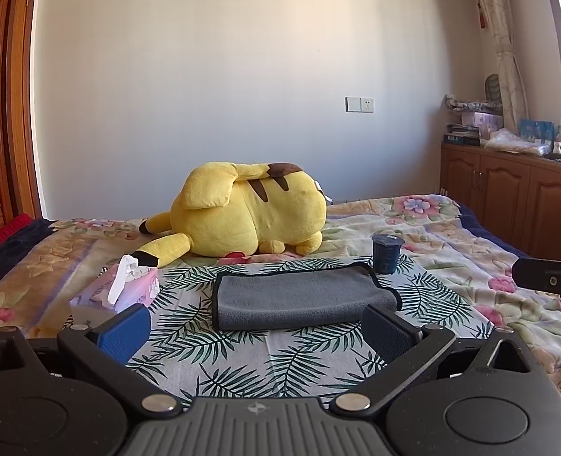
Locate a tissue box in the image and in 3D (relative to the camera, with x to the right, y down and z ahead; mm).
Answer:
(118, 291), at (-229, 91, 421)

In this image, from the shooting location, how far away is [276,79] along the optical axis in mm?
1653

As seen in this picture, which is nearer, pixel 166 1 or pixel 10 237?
pixel 10 237

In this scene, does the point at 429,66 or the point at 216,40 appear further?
the point at 429,66

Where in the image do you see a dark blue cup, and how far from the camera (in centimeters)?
(386,254), 62.5 centimeters

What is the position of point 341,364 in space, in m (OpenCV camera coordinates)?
(0.079, 0.171, 0.384)

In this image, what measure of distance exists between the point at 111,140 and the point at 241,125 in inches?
28.73

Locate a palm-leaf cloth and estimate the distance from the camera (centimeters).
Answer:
(255, 361), 39.0 centimeters

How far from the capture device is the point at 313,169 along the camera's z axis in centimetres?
183.0

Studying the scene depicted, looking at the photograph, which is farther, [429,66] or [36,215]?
[429,66]

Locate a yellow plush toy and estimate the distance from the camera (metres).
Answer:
[250,211], 0.775 metres

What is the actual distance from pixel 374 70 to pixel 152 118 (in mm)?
1291

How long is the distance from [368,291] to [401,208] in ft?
2.129

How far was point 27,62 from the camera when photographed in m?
1.284

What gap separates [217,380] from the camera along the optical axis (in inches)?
13.94

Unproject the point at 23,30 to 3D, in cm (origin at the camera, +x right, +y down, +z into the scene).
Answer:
(-145.1, -115.6, 117.9)

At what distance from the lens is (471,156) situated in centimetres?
160.7

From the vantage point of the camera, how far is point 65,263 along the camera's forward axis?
63.5 cm

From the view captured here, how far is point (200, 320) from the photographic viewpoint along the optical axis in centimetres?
47.5

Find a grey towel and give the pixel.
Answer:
(299,297)

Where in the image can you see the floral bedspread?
[453, 233]

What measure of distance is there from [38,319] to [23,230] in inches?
16.61

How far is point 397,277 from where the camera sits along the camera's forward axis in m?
0.625
